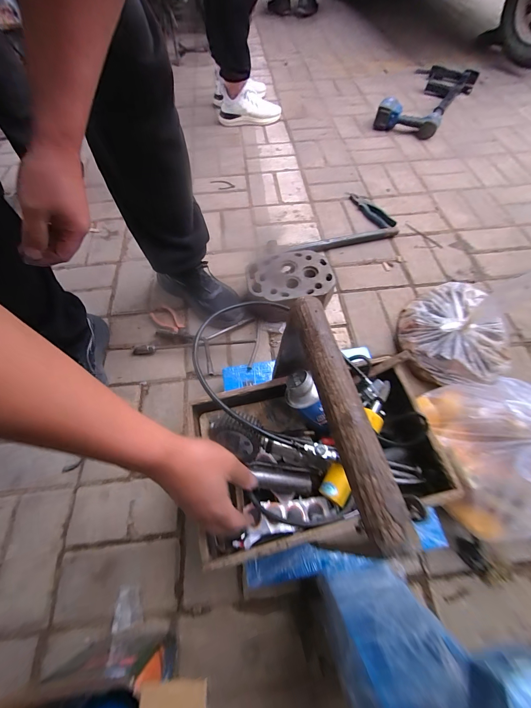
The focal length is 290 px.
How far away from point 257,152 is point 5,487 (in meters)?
1.242

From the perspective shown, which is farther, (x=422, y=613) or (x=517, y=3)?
(x=517, y=3)

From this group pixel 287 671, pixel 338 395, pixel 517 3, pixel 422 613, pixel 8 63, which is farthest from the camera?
pixel 517 3

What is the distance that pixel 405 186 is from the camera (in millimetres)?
988

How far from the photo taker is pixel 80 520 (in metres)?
0.501

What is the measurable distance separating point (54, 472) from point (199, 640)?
1.252 feet

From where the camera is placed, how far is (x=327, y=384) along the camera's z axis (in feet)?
0.866

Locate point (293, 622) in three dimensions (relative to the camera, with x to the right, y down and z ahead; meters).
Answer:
(0.043, 0.414, 0.442)

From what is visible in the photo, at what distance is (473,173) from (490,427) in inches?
41.67

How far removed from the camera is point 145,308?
739mm

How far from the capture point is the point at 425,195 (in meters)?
0.958

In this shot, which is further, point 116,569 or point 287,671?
point 116,569

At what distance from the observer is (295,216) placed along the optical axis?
914 mm

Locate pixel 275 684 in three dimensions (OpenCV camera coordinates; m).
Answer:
(0.014, 0.469, 0.406)

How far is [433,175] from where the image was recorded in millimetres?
1030

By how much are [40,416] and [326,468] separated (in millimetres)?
338

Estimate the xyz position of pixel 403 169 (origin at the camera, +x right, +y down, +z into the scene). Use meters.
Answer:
(0.498, -0.667, 1.031)

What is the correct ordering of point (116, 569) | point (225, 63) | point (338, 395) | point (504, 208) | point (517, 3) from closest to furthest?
point (338, 395), point (116, 569), point (504, 208), point (225, 63), point (517, 3)

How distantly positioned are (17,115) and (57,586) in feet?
3.599

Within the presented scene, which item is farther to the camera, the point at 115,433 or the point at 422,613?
the point at 422,613

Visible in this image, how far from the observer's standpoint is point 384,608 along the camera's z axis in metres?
0.321

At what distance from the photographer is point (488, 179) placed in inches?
39.83

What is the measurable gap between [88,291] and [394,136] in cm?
126.8
